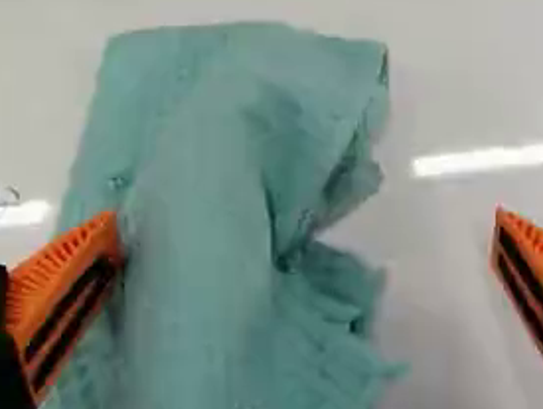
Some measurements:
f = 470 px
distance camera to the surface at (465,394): 0.191 m.
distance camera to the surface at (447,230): 0.215 m.
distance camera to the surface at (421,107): 0.240 m.
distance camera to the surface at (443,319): 0.201 m.
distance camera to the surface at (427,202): 0.221 m.
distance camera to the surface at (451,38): 0.257 m.
